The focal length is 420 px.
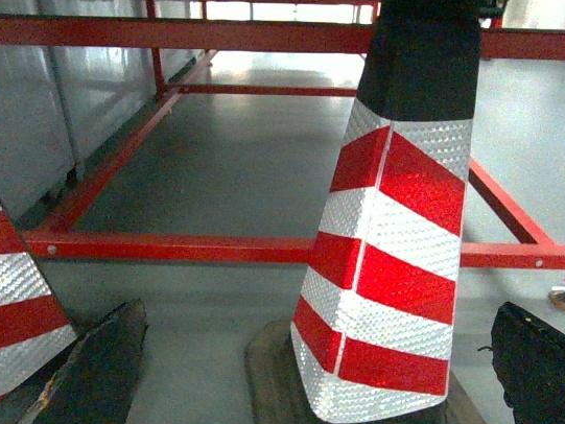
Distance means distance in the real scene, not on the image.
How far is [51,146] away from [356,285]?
37.96 inches

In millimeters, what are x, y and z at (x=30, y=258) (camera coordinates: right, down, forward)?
(-334, 62, 555)

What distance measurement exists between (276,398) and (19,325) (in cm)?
39.0

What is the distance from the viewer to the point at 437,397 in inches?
23.03

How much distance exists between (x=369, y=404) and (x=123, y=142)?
107.5cm

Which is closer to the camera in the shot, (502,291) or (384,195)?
(384,195)

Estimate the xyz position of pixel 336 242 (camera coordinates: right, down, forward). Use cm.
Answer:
(6.7, 3.8, 52.0)

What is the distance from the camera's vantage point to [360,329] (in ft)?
1.671

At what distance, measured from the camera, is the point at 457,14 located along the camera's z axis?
40.2cm

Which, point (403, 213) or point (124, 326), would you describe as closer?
point (124, 326)

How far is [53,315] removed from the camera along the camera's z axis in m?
0.590

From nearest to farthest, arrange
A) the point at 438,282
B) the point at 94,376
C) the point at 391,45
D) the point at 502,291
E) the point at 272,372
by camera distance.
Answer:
1. the point at 94,376
2. the point at 391,45
3. the point at 438,282
4. the point at 272,372
5. the point at 502,291

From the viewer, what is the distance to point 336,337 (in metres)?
0.523

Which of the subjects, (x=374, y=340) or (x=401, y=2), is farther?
(x=374, y=340)

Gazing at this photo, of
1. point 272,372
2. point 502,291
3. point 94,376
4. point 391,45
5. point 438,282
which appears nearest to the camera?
point 94,376

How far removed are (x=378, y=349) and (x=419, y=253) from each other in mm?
139

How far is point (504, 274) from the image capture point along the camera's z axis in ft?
3.317

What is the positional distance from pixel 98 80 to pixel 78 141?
9.88 inches

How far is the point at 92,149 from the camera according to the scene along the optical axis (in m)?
1.331

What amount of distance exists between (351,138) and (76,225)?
911 mm

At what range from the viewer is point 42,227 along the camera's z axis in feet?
2.891

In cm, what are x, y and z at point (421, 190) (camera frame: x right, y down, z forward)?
(14.7, -2.3, 45.0)

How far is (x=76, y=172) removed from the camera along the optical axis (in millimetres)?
1252
